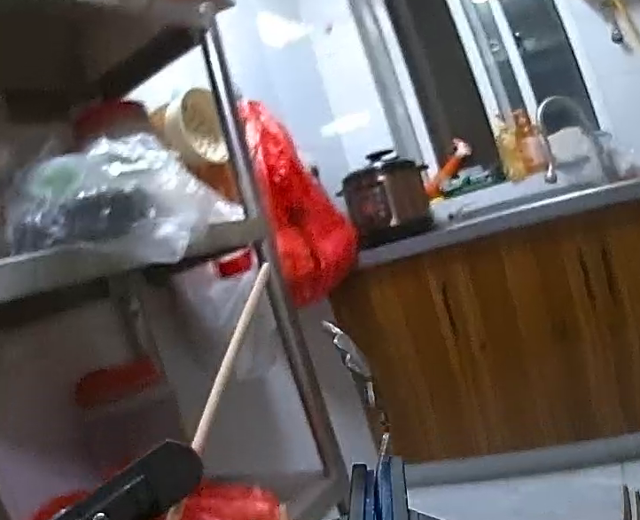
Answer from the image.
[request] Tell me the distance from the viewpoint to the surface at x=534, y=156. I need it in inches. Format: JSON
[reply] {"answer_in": 73.6}
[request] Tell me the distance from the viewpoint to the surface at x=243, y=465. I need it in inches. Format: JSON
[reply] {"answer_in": 45.6}
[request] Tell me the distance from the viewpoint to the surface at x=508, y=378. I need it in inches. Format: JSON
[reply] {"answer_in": 57.6}
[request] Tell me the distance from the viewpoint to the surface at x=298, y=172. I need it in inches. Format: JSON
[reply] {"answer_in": 57.8}
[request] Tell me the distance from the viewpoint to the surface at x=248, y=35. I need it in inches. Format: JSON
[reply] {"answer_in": 68.8}
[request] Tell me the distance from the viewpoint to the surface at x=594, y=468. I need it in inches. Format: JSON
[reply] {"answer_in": 53.5}
